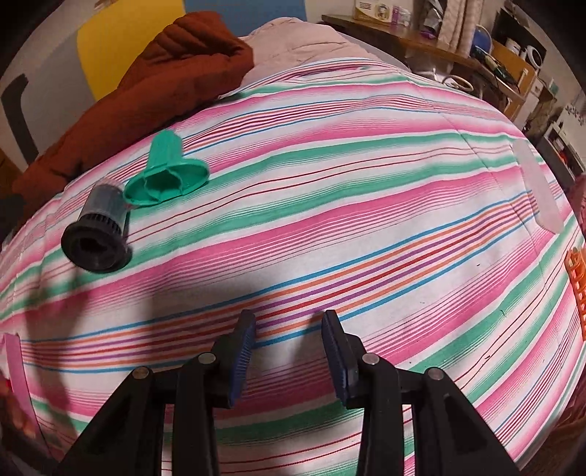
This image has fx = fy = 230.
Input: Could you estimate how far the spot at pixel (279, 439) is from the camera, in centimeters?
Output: roughly 9.8 centimeters
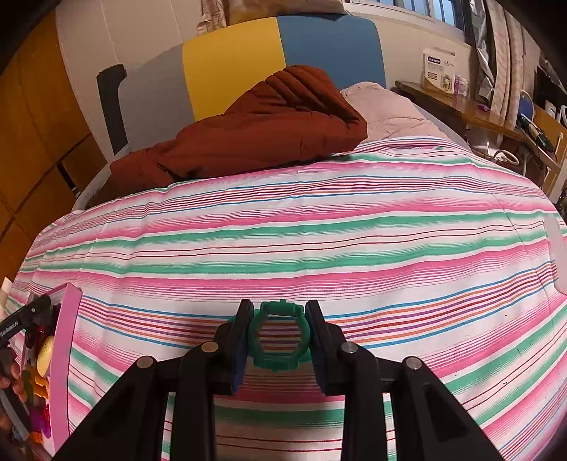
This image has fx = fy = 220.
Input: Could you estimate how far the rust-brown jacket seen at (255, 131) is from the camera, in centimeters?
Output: roughly 28.9 centimeters
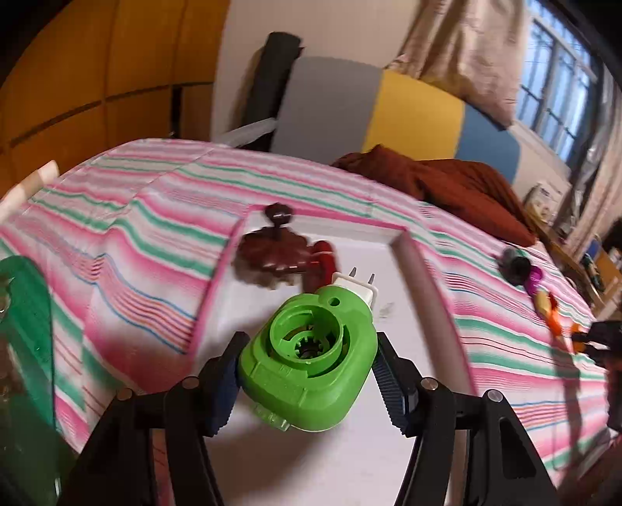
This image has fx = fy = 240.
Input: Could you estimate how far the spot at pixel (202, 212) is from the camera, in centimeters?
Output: roughly 27.9 centimeters
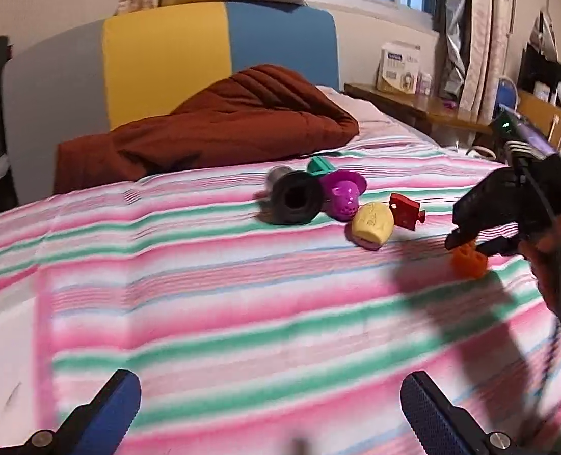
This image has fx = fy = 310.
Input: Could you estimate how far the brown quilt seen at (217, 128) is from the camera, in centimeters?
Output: roughly 45.5 centimeters
